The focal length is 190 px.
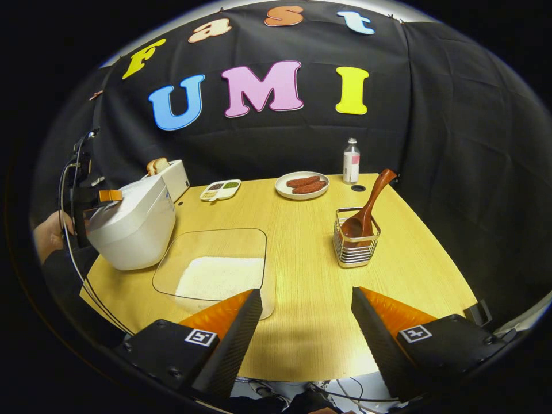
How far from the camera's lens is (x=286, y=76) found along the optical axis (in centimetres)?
61.7

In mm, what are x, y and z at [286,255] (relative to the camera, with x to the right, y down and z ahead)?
(22, 121, 398)

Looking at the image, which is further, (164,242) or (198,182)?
(198,182)

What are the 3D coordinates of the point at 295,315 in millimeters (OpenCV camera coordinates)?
(25, 208, 260)

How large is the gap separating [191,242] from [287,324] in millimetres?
271

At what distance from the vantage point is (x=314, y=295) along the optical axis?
0.29 m

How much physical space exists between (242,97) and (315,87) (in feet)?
1.07

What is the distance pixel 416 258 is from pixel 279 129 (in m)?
0.76

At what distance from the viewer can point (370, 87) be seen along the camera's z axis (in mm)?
640

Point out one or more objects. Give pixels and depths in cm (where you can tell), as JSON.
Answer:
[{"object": "small divided dish", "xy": [219, 190], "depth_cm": 73.5}, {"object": "small bottle", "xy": [351, 161], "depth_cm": 61.9}, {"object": "wire chopstick holder", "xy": [356, 241]}, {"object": "wooden spoon", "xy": [368, 207], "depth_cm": 31.9}, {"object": "clear glass tray", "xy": [211, 261]}, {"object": "white rice cooker", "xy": [134, 221]}]

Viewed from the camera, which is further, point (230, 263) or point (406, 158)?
point (406, 158)

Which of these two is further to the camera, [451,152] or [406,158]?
[406,158]

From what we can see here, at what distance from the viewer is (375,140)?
802 millimetres

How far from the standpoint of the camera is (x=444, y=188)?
597 mm

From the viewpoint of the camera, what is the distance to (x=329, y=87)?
0.65m

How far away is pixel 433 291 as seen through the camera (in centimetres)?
21.9

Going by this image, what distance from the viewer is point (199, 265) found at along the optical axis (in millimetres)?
382

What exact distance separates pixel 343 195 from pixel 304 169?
0.34 meters
